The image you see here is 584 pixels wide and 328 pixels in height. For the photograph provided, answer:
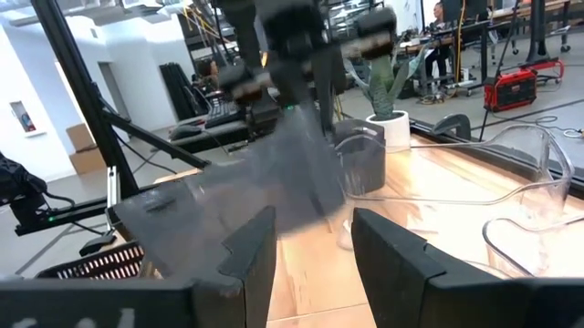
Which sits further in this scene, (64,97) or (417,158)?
(64,97)

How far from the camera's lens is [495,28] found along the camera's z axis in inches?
145.18

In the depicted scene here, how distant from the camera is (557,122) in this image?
2528 mm

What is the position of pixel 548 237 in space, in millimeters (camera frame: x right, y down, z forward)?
(307, 85, 344)

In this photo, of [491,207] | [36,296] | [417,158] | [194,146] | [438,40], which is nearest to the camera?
[36,296]

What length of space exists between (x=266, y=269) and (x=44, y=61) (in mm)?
5230

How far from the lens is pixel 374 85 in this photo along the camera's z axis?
654 millimetres

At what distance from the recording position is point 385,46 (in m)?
0.302

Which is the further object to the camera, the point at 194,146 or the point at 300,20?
the point at 194,146

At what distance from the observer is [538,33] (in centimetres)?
363.8

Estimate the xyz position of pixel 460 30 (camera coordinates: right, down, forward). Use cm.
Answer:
(205.8, -163.3, 351.8)

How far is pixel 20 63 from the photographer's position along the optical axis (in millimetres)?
3629

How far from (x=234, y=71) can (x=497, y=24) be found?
462.6 cm

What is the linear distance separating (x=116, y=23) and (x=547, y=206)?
16.649 ft

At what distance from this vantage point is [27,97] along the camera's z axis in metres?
3.719

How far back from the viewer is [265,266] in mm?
77

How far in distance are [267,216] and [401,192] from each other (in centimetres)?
46.6

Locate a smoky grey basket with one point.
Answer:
(236,200)
